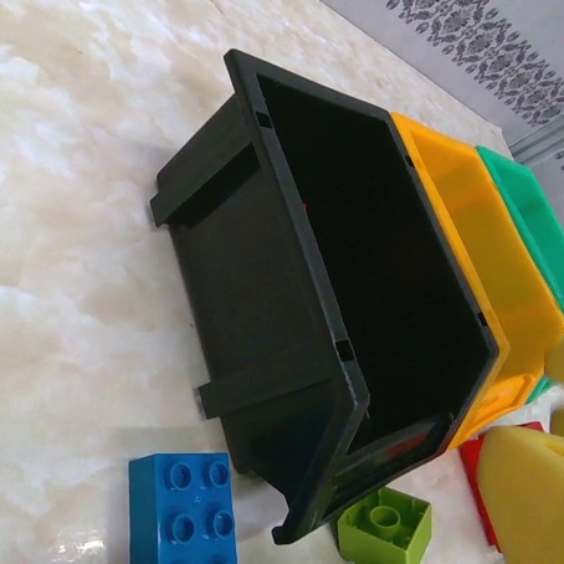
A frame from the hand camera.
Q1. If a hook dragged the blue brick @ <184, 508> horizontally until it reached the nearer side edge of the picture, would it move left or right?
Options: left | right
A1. left

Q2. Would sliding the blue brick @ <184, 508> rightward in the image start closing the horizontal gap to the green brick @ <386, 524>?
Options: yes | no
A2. yes

